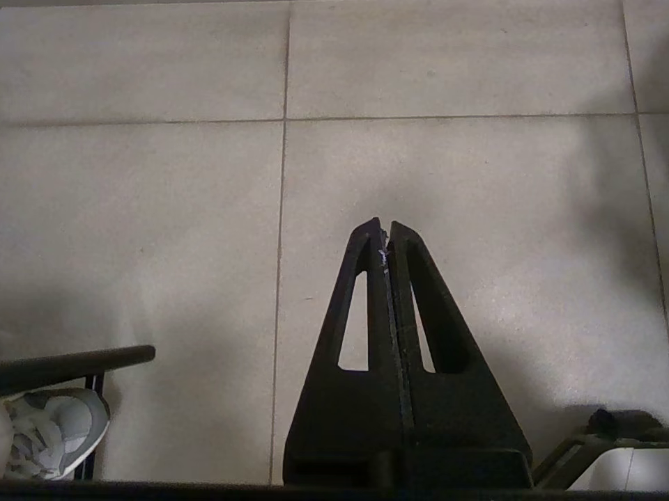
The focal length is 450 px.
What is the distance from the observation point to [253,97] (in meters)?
0.806

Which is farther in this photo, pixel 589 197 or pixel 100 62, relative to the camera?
pixel 100 62

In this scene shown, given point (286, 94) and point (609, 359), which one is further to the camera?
point (286, 94)

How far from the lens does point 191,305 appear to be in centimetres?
74.0

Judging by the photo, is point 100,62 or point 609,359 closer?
point 609,359

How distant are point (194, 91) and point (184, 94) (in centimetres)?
1.9

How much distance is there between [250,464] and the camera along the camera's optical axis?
685 millimetres

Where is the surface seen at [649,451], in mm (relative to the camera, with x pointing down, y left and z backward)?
(191, -299, -418)

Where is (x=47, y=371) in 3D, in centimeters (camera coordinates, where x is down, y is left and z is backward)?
(13.9, 32.7, -52.3)

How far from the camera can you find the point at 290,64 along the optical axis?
0.813 m

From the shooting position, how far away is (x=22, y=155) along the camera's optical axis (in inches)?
32.11

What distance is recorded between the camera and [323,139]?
78.1cm

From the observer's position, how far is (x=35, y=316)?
0.755 m

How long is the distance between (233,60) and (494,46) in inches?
18.15

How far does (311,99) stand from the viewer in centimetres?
79.7

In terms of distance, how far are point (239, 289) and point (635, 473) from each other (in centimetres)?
56.3

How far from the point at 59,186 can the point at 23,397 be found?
39.8 centimetres

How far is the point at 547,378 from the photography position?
678 mm

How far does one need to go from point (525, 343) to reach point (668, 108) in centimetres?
46.7

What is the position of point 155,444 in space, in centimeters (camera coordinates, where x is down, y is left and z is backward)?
(29.8, 27.6, -70.2)

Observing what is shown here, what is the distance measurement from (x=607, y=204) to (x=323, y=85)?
1.682ft
